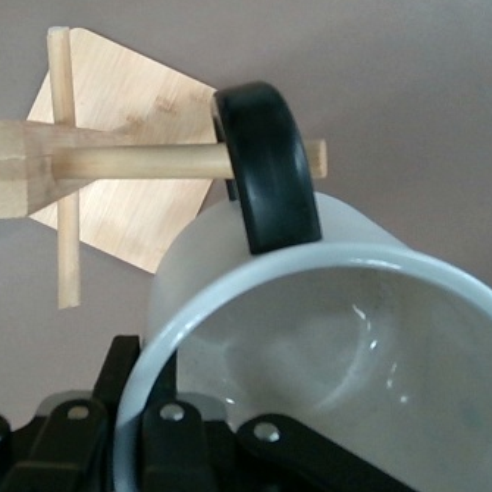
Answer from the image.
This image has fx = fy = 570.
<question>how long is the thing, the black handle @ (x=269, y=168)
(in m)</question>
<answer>0.038</answer>
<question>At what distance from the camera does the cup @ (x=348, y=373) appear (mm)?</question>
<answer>189</answer>
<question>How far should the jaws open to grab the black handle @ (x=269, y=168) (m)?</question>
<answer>0.016</answer>
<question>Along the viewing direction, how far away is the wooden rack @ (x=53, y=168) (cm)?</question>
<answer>17.0</answer>
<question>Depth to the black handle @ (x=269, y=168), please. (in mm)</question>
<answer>120</answer>
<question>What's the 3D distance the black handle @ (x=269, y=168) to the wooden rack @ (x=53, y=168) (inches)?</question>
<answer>3.0</answer>
